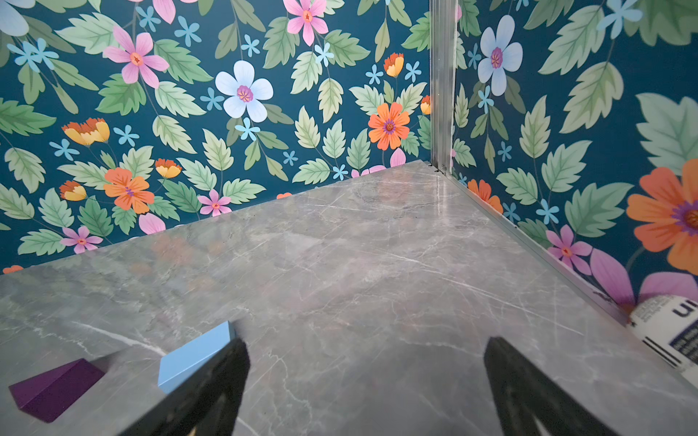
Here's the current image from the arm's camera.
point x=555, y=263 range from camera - 26.0cm
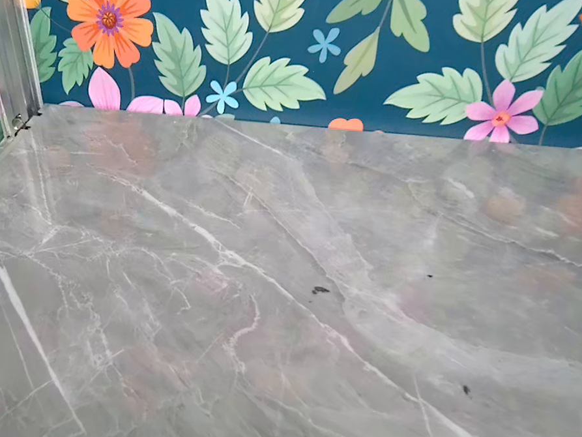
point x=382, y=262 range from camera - 30.4cm
